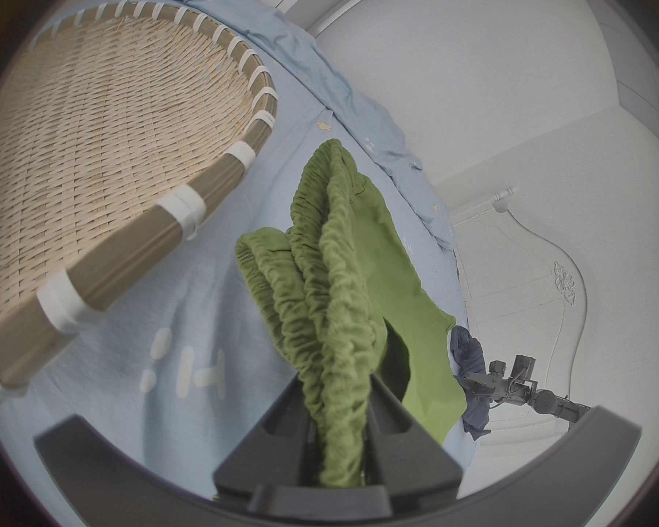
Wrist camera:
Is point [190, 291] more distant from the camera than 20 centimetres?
no
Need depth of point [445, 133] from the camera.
113.4 centimetres
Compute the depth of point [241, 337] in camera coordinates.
10.9 centimetres
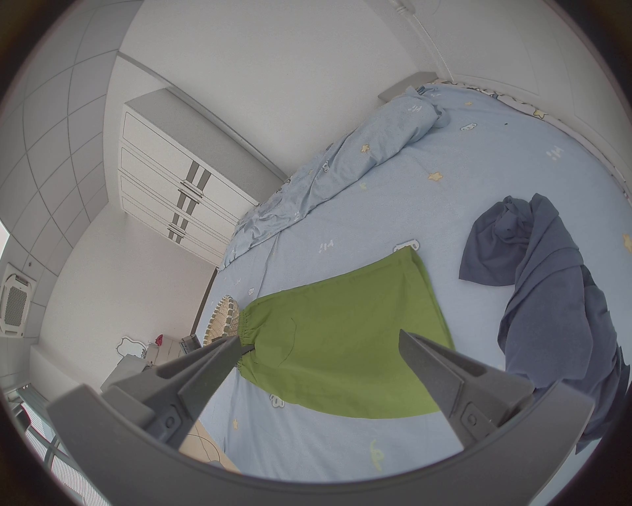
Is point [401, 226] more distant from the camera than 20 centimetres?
yes
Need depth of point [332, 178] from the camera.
59.7 centimetres
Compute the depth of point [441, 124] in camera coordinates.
37.0 centimetres
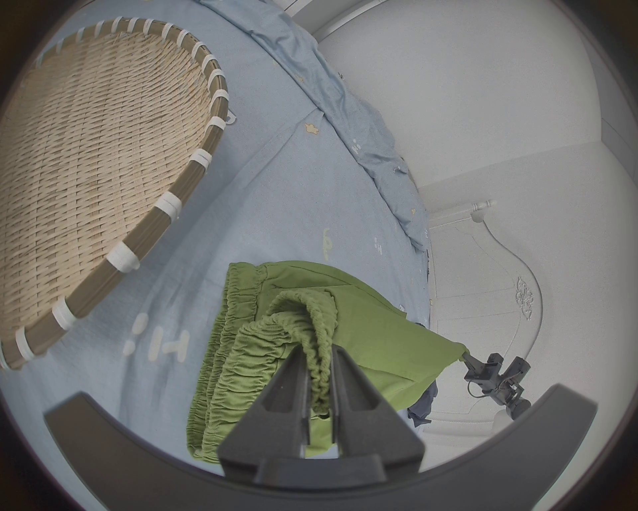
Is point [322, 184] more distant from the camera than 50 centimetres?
no
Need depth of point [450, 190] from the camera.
123.6 centimetres
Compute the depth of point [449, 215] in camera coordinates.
107.0 centimetres
